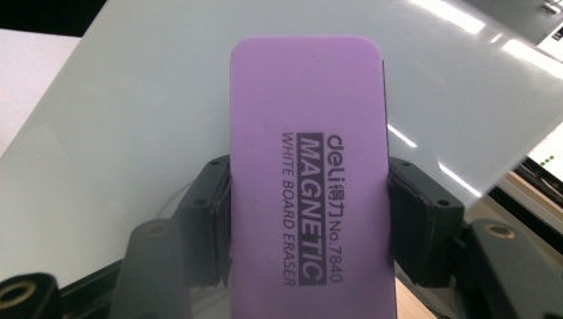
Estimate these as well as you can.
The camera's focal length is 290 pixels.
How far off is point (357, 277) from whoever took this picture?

8.5 cm

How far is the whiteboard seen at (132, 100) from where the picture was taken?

16.6 cm

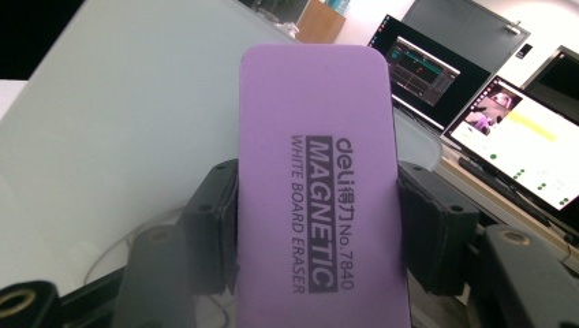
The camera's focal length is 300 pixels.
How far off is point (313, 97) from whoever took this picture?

8.8 cm

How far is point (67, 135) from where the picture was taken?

17.4 cm

